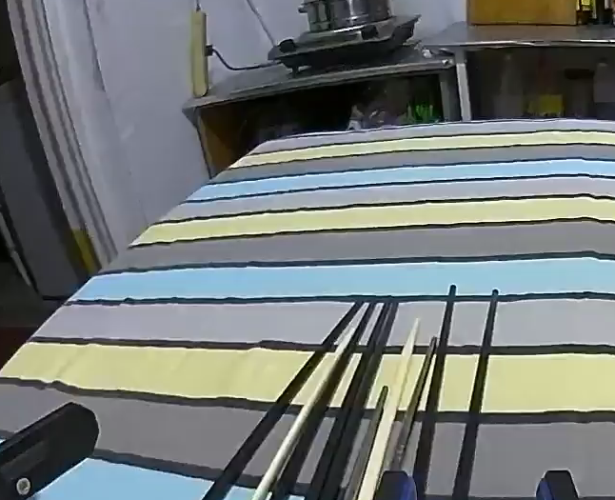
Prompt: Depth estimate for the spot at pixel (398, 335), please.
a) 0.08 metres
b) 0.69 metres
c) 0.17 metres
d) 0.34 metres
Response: d

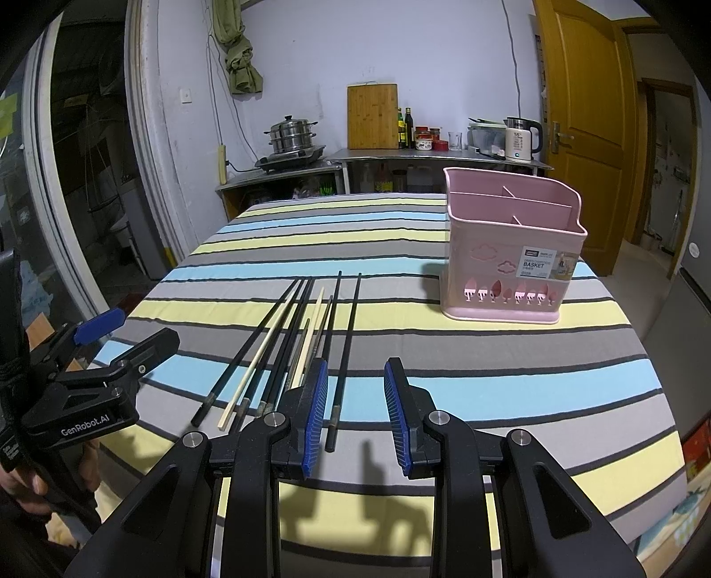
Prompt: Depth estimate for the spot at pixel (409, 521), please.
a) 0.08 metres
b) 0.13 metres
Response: b

